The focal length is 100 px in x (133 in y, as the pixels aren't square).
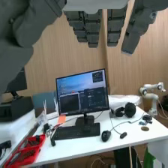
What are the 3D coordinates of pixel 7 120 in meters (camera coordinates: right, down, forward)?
(-0.805, 0.289, 1.062)

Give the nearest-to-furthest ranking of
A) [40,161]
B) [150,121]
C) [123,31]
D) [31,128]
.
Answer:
[40,161] < [150,121] < [31,128] < [123,31]

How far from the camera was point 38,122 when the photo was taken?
1119mm

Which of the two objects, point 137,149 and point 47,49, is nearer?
point 137,149

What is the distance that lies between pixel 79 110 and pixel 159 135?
2.296 feet

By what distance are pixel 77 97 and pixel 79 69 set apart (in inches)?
71.02

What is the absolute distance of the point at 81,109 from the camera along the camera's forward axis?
1098 mm

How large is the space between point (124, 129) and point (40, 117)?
2.832 feet

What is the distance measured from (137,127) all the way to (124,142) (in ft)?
0.67

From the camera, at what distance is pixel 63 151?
785mm

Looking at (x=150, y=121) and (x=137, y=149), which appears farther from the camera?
(x=137, y=149)

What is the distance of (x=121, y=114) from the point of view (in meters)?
1.06

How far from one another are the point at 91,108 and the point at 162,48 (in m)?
2.58

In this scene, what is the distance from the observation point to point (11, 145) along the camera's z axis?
0.97m

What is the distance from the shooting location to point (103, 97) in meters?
1.06

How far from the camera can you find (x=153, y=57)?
2.60 meters

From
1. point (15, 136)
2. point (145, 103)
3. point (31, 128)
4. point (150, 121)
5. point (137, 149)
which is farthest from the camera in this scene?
point (145, 103)

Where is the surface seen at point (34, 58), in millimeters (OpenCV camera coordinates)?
(-1396, -535, 2840)

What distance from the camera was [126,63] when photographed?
2.53 meters

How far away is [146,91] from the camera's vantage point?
2.45 m

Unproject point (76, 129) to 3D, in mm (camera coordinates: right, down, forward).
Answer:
(-79, 331, 987)

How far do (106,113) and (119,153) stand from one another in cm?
34.0
